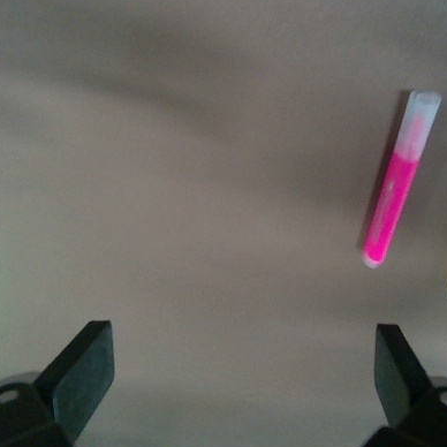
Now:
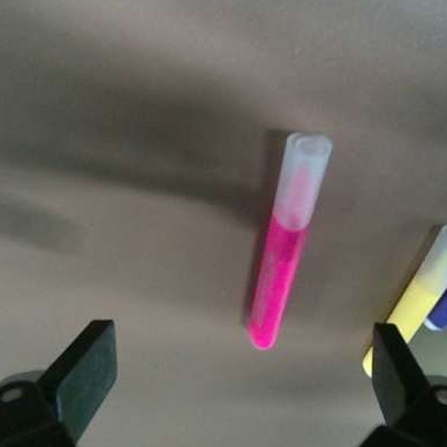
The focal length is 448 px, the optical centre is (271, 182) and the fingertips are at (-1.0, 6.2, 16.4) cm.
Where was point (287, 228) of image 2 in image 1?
[404, 160]
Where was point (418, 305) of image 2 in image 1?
out of view
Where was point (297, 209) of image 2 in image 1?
[413, 144]
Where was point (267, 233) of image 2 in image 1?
[389, 165]
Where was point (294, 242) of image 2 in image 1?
[408, 171]
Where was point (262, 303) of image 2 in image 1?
[379, 223]
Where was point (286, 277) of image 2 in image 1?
[400, 200]
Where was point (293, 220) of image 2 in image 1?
[409, 153]
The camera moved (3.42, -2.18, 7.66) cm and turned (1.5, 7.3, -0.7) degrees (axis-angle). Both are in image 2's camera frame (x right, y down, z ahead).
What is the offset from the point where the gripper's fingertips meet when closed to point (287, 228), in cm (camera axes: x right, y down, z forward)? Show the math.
In image 1: (404, 160)
Lens distortion: small
With the camera's turn undone = (404, 160) rotated by (-1.5, -7.3, 0.7) degrees = (344, 173)
Disparity in x = 344 - 287 = 57 px
Pixels from centre = 344 - 271 = 73 px
Depth = (focal length * move right - pixels from centre * move ahead) / disparity = (448 * 3.42 - 73 * 7.66) / 57 = (1532.16 - 559.18) / 57 = 972.98 / 57 = 17.1 cm
Right of the camera = (x - centre x) * depth / focal length = (287 - 271) * 17.1 / 448 = 0.6 cm
Down from the camera = (y - centre y) * depth / focal length = (228 - 182) * 17.1 / 448 = 1.8 cm
Offset = (right, down, depth) - fingertips = (0.6, 1.8, 17.1) - (-1.0, 6.2, 16.4) = (1.6, -4.4, 0.7) cm
If I closed now, would that point be between the fingertips? no
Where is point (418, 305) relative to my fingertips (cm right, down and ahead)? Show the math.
In image 1: out of view, so can't triangulate
Estimated depth ~ 21.6 cm
Right of the camera = (x - centre x) * depth / focal length = (418 - 271) * 21.6 / 448 = 7.1 cm
Down from the camera = (y - centre y) * depth / focal length = (305 - 182) * 21.6 / 448 = 5.9 cm
Offset = (right, down, depth) - fingertips = (7.1, 5.9, 21.6) - (-1.0, 6.2, 16.4) = (8.1, -0.3, 5.2) cm
If I closed now, would that point be between the fingertips? no
